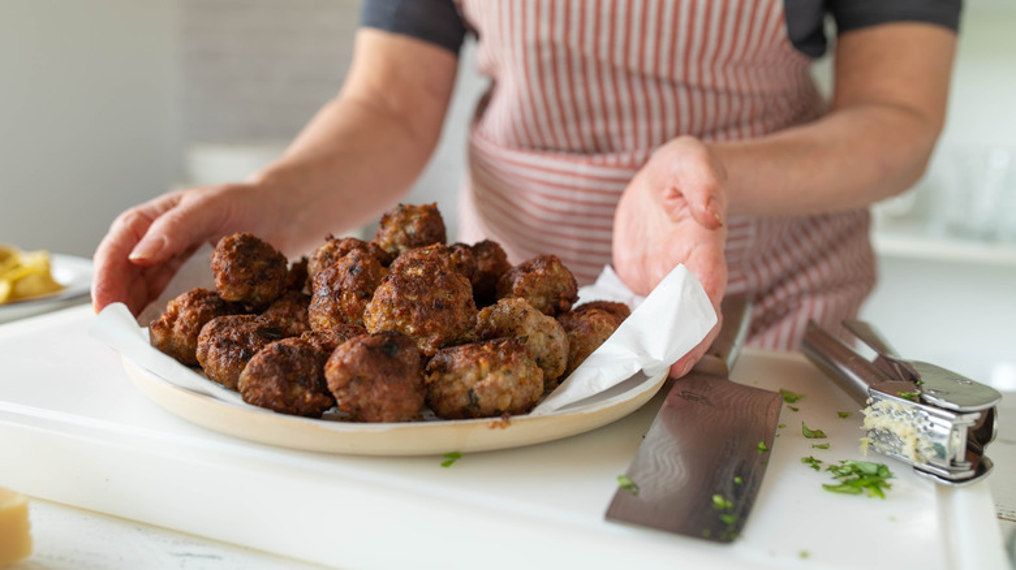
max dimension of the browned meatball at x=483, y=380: 5 centimetres
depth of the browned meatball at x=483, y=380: 60 centimetres
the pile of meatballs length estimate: 24 centimetres
